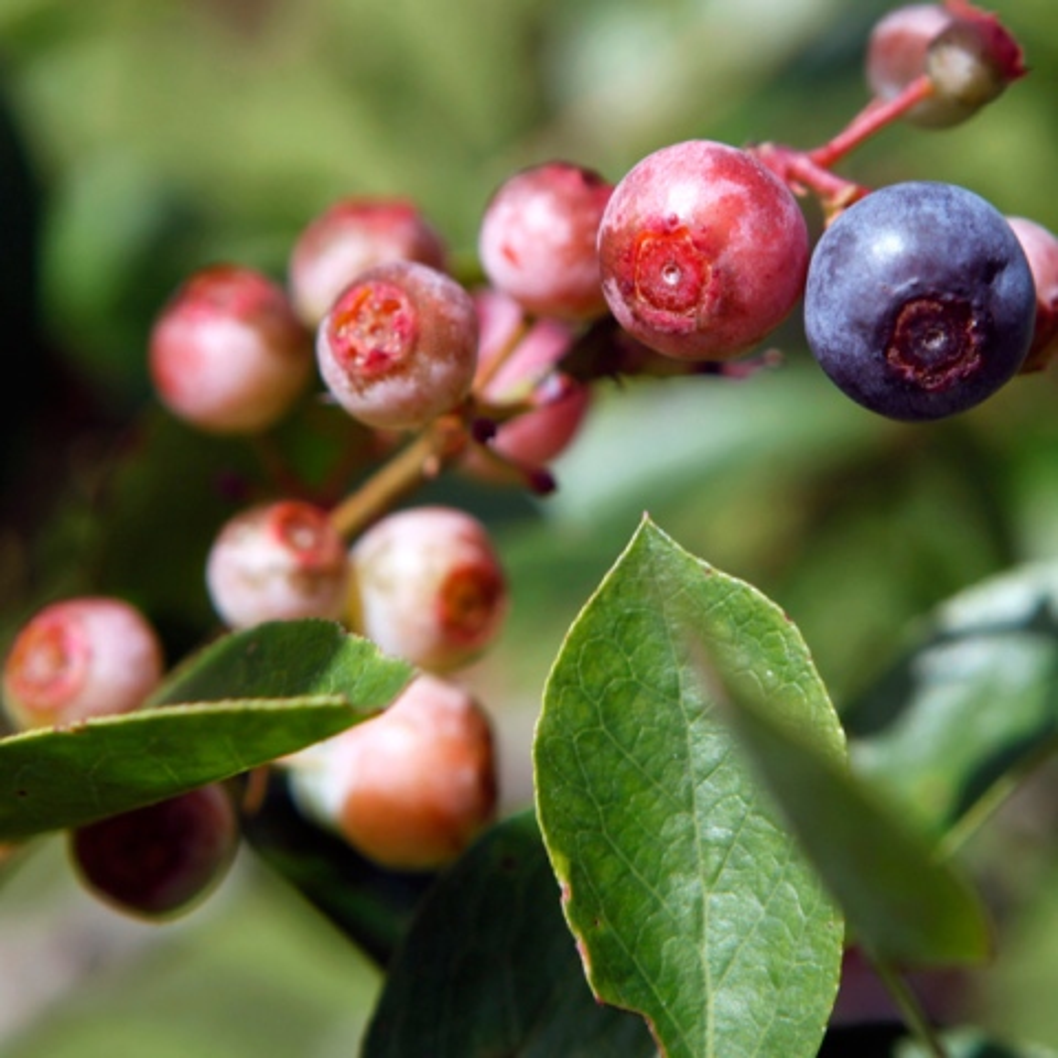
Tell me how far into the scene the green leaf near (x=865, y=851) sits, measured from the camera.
118 mm

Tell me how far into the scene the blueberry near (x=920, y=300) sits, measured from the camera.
139 mm

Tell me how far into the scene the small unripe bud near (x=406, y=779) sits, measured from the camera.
170 mm

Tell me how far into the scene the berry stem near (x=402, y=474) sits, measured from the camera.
174 mm

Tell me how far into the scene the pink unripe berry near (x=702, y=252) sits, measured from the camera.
139 mm

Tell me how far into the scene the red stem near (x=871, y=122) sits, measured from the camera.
155 mm

